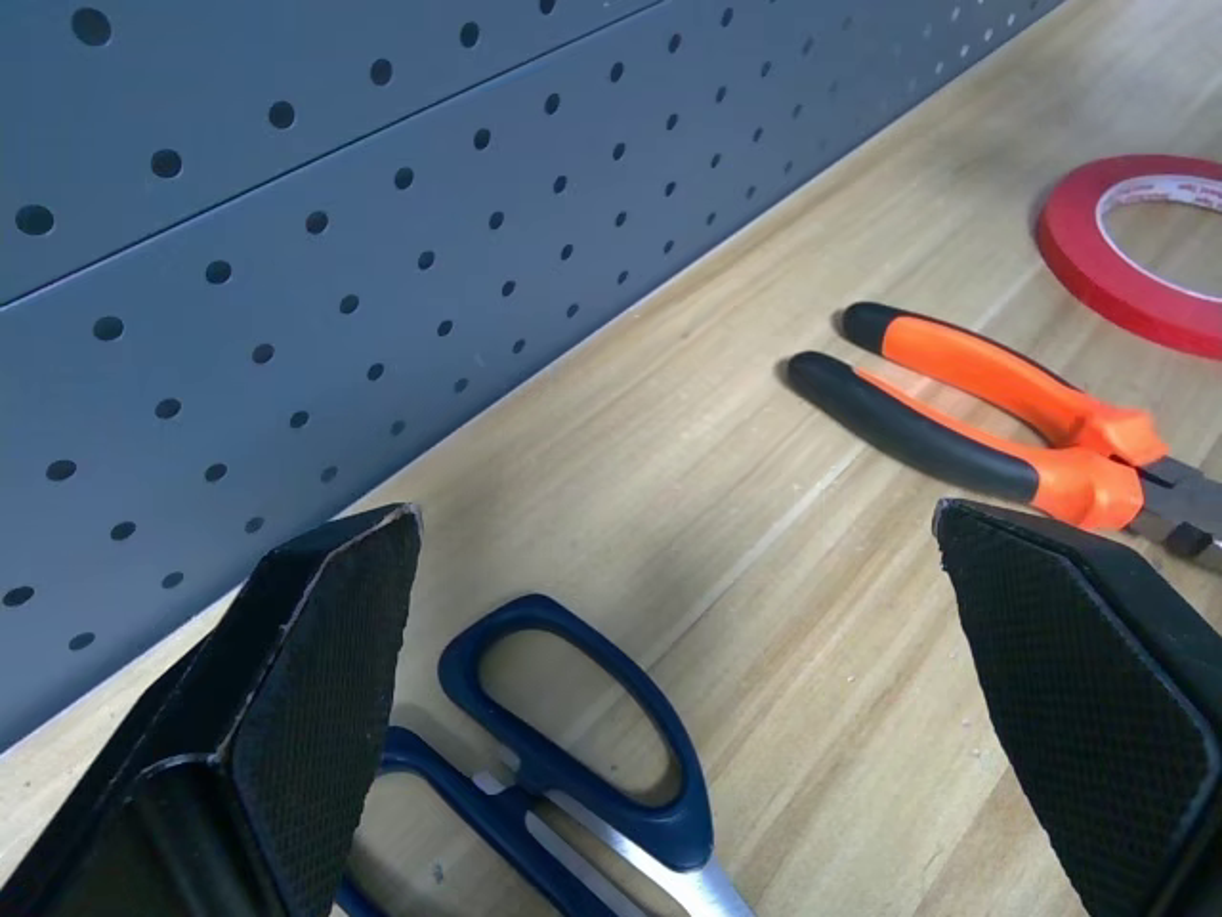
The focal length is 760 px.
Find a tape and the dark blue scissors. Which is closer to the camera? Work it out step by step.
Tape: pixel (1159, 310), depth ≈ 26.0 cm
Dark blue scissors: pixel (663, 841), depth ≈ 16.6 cm
Comparison: 16.6 < 26.0
Answer: dark blue scissors
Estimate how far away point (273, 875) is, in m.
0.062
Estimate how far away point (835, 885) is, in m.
0.166
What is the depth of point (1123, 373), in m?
0.256
